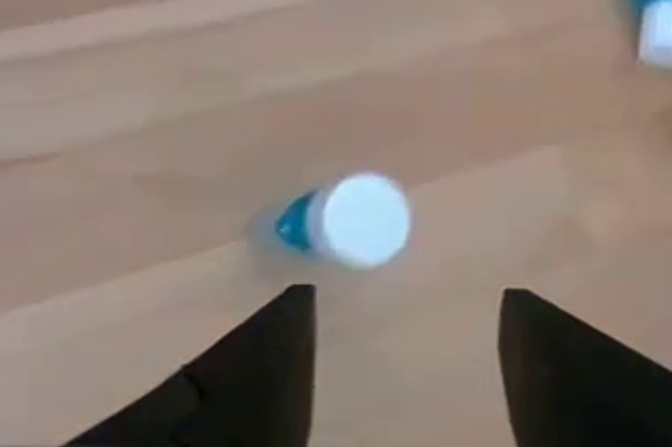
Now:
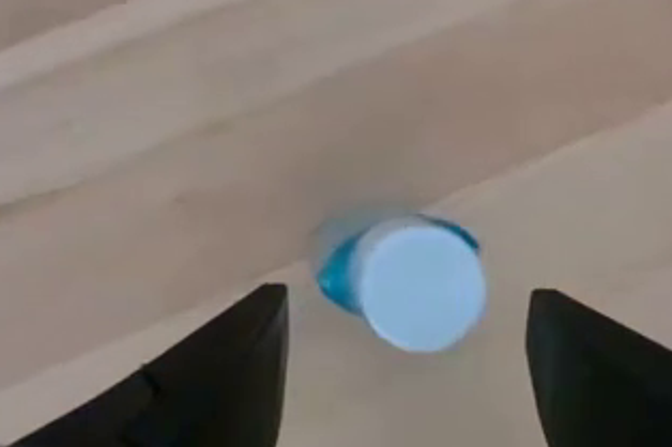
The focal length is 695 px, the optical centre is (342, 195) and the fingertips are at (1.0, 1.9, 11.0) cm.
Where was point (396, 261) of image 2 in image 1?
[352, 204]
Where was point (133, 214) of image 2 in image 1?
[97, 186]
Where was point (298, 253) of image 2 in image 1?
[237, 233]
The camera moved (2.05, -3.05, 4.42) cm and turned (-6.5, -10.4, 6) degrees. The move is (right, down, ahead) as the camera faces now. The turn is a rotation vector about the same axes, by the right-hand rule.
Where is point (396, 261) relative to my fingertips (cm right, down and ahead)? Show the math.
Same point in image 1: (352, 204)
Lens distortion: small
Corrected for the turn = (352, 204) rotated by (6.5, 10.4, -6) degrees = (477, 116)
Parallax in y = 116 − 261 = -145 px
Pixels from centre = 116 − 195 = -79 px
Depth = (focal length × move down − pixels from centre × move ahead) / parallax = (695 × (-3.05) − (-79) × 4.42) / (-145) = (-2119.75 − (-349.18)) / (-145) = -1770.57 / (-145) = 12.2 cm
Right of the camera = (x − centre x) × depth / focal length = (396 − 342) × 12.2 / 695 = 0.9 cm
Down from the camera = (y − centre y) × depth / focal length = (261 − 195) × 12.2 / 695 = 1.2 cm
Offset = (right, down, depth) − fingertips = (0.9, 1.2, 12.2) − (1.0, 1.9, 11.0) = (-0.1, -0.7, 1.2) cm
Between the fingers? maybe
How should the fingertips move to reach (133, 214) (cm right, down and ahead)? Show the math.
Same point in image 1: (97, 186)
Lens distortion: small
Corrected for the turn = (97, 186) rotated by (6.5, 10.4, -6) degrees = (227, 127)
Parallax in x = 227 − 133 = 94 px
Pixels from centre = 227 − 342 = -115 px
Depth = (focal length × move right − pixels from centre × move ahead) / parallax = (695 × 2.05 − (-115) × 4.42) / 94 = (1424.75 − (-508.3)) / 94 = 1933.05 / 94 = 20.6 cm
Right of the camera = (x − centre x) × depth / focal length = (133 − 342) × 20.6 / 695 = -6.2 cm
Down from the camera = (y − centre y) × depth / focal length = (214 − 195) × 20.6 / 695 = 0.6 cm
Offset = (right, down, depth) − fingertips = (-6.2, 0.6, 20.6) − (1.0, 1.9, 11.0) = (-7.2, -1.3, 9.6) cm
Between the fingers? no
